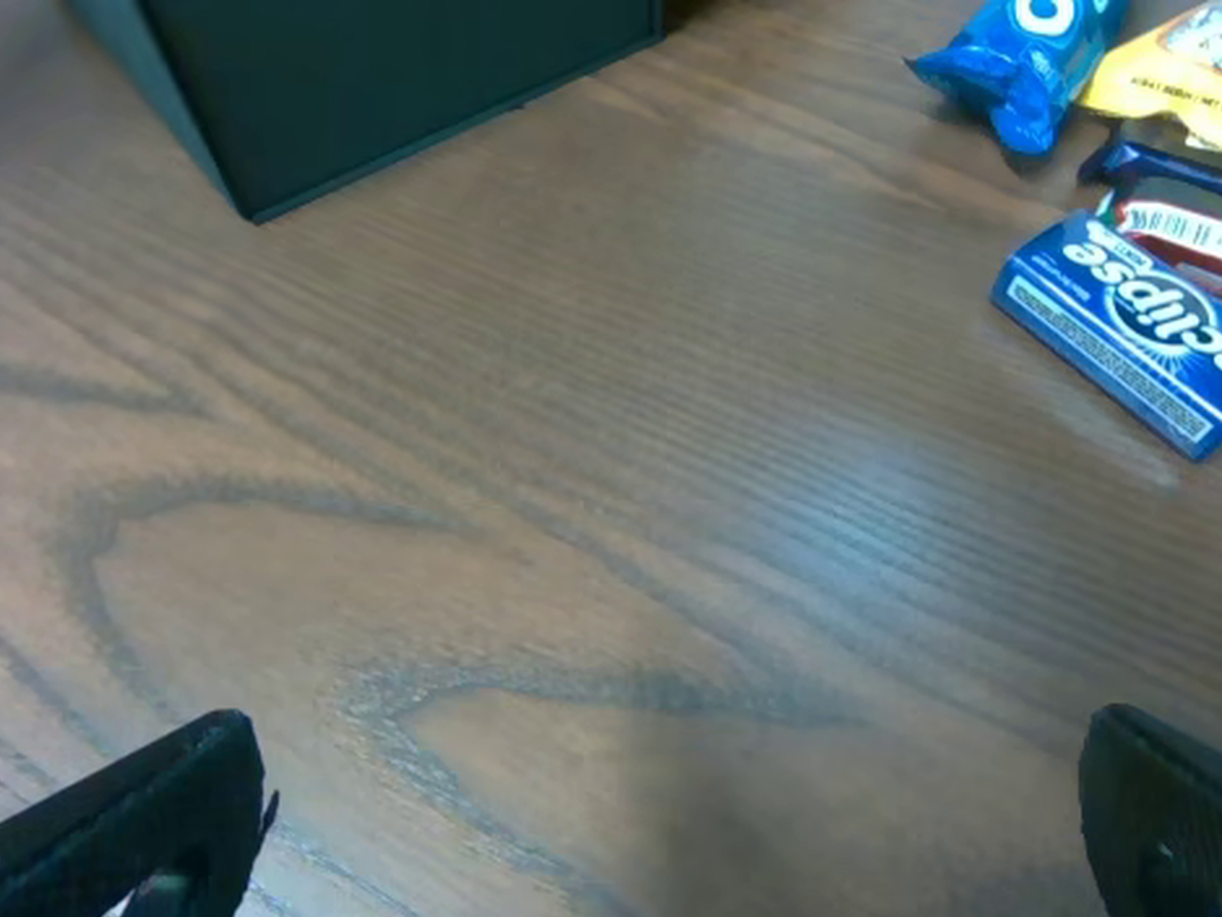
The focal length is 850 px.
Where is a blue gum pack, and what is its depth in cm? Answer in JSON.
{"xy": [1184, 363], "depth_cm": 22.6}
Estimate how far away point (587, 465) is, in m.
0.23
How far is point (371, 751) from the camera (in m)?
0.19
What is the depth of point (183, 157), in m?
0.30
